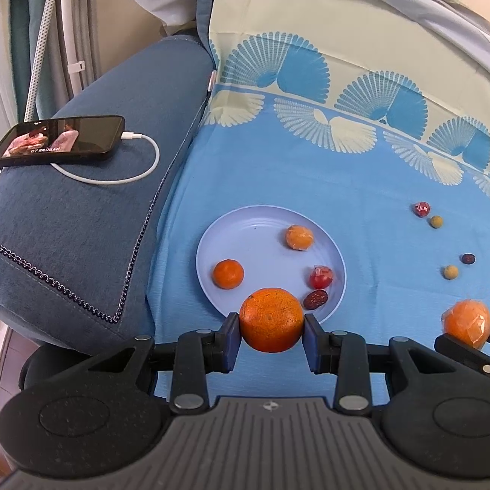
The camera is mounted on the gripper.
> If a cloth is pulled across the picture starting from the right edge, which gets covered first: the phone or the red fruit near 322,276?
The red fruit.
> Which way should the wrist camera pan, right or left, to push the phone out of the image soonest?
Right.
> Sliding a ruler held flat across the picture from its bottom edge upward, which of the phone or the red fruit near 322,276 does the ruler reach first?
The red fruit.
> Suppose we store range-from-camera for the phone and the red fruit near 322,276. Which gets the minimum of the two ranges, the phone or the red fruit near 322,276?
The phone.
> If you read the image row by row starting at the bottom edge, which of the red fruit near 322,276 or the phone comes up first?
The red fruit.
